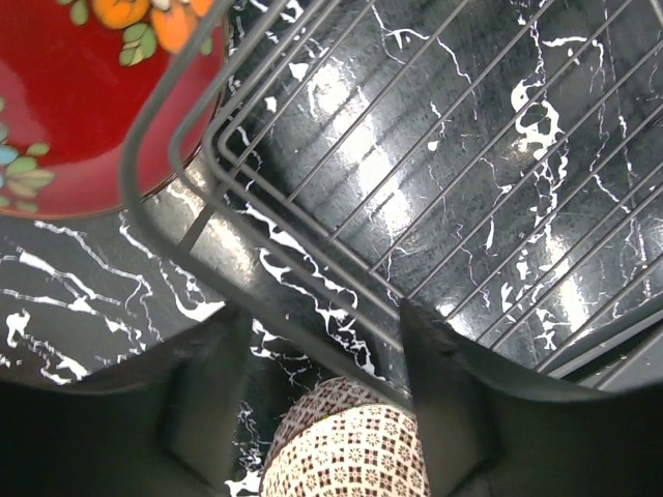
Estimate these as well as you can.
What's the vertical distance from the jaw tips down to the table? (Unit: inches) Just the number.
3.4

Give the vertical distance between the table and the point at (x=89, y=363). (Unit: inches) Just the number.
0.0

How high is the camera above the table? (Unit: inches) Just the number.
8.4

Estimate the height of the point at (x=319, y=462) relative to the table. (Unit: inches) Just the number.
2.8

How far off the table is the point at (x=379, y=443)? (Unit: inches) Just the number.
2.8

